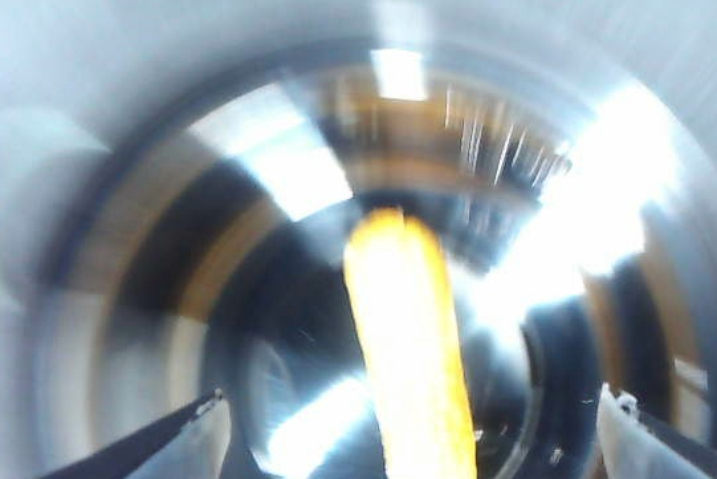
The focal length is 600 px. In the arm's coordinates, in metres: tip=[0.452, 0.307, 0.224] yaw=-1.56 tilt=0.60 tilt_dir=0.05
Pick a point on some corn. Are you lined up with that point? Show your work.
Corn: pixel (410, 381)
Where the gripper would land if lowered vertically: (427, 416)
Offset right in the picture ≈ -0.007 m
Offset up in the picture ≈ 0.013 m
Picture right, in the arm's axes = (cos(yaw), sin(yaw)) = (cos(-1.56), sin(-1.56)) = (0.011, -1.000)
Picture up, in the arm's axes = (-sin(yaw), cos(yaw)) = (1.000, 0.011)
Move = offset right × picture right + offset up × picture up = -0.007 × (0.011, -1.000) + 0.013 × (1.000, 0.011) = (0.013, 0.007) m
Goal = tip + move = (0.452, 0.307) + (0.013, 0.007) = (0.465, 0.314) m
Length of the move = √(0.013² + 0.007²) = 0.015 m
Lined up (within 0.02 m)? 0.015 < 0.02, so yes
